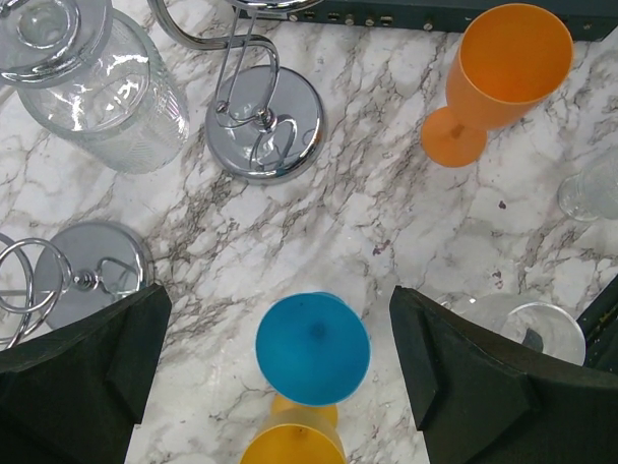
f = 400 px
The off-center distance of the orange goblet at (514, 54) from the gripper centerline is 7.7 inches to the right.
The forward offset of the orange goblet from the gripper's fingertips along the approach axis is 10.4 inches.
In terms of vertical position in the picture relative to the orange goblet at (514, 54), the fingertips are further down.
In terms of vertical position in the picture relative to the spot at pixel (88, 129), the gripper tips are further down.
